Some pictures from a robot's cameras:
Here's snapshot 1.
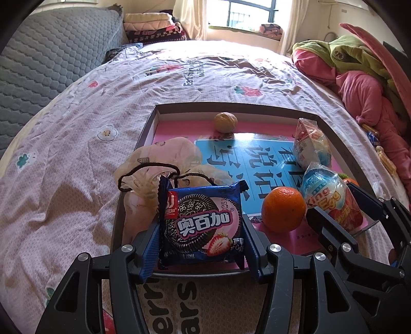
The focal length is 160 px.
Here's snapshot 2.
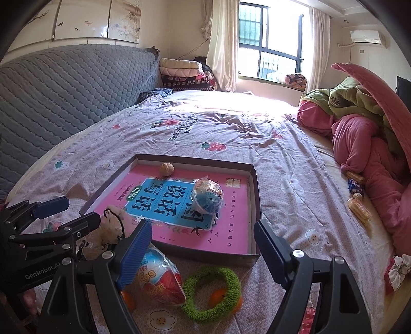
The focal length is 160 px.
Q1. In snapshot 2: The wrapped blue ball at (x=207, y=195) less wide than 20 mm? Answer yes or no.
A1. no

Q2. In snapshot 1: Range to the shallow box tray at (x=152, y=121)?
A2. 207 mm

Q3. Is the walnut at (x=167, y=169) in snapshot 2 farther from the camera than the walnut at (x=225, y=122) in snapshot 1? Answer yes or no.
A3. yes

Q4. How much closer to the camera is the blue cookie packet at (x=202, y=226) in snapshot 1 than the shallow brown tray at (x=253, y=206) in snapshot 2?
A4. 173 mm

